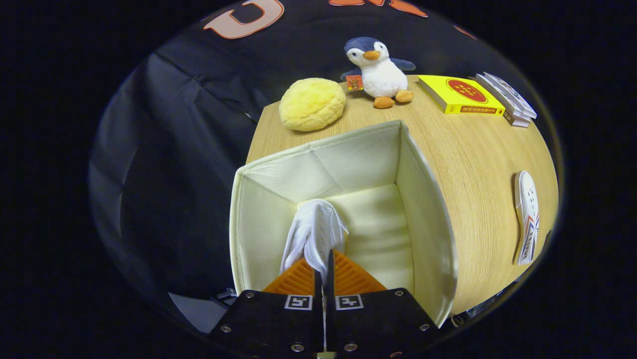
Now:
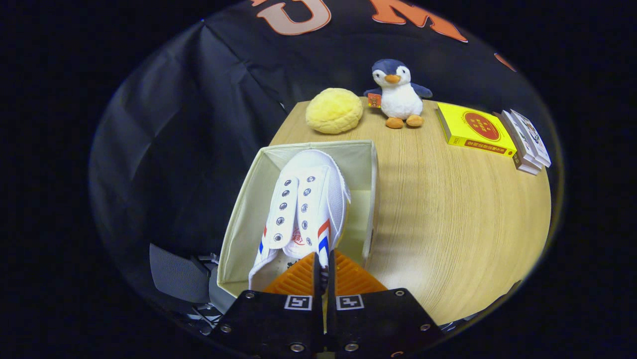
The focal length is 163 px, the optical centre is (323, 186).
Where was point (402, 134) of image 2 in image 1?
[396, 112]
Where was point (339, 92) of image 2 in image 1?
[313, 80]
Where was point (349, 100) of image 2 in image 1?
[328, 86]
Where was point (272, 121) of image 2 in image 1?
[242, 135]
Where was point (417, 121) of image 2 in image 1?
[408, 96]
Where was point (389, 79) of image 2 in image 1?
[368, 55]
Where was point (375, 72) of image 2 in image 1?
[350, 51]
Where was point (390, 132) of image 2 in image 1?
[382, 113]
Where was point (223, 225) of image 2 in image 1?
[225, 258]
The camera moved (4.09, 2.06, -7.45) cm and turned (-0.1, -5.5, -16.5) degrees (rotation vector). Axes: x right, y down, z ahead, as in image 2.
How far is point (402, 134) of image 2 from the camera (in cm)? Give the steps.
In image 1: (396, 112)
Lens distortion: too large to triangulate
Depth: about 38.2 cm
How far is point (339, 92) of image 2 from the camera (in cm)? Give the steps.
In image 1: (313, 80)
Lens distortion: too large to triangulate
Depth: about 37.8 cm
